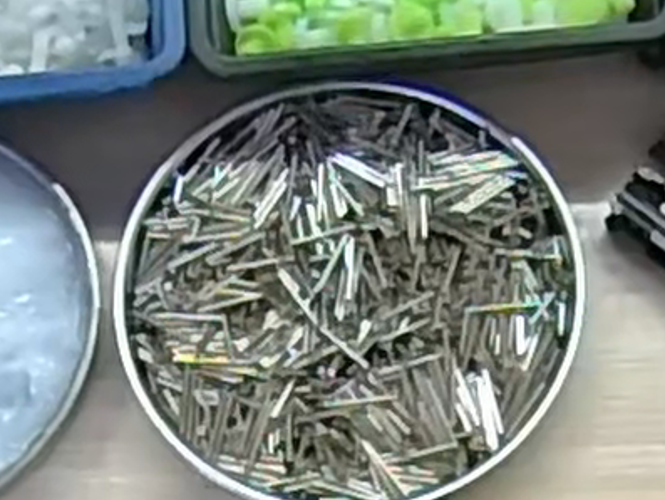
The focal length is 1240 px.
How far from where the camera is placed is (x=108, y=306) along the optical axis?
36.9 cm

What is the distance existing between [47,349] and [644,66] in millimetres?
211

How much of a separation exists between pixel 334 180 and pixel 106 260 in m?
0.074

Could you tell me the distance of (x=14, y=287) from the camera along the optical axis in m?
0.378

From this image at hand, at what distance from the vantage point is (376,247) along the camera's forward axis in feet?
1.227

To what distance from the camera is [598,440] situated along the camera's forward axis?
1.210 ft

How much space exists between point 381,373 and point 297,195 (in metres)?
0.062

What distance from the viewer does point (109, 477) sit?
0.371 metres

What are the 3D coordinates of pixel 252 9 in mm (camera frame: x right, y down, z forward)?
(-25, -73, 381)

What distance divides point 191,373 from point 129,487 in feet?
0.134

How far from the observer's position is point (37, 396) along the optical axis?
14.41 inches

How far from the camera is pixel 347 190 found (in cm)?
38.1

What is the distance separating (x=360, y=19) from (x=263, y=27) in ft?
0.097

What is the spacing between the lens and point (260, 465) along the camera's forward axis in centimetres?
35.3

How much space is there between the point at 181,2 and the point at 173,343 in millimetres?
101

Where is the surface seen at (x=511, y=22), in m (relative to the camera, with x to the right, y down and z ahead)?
(0.054, -0.069, 0.376)

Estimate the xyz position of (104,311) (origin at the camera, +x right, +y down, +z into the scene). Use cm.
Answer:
(-6.8, 1.8, 36.9)

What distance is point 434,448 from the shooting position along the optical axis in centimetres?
35.4
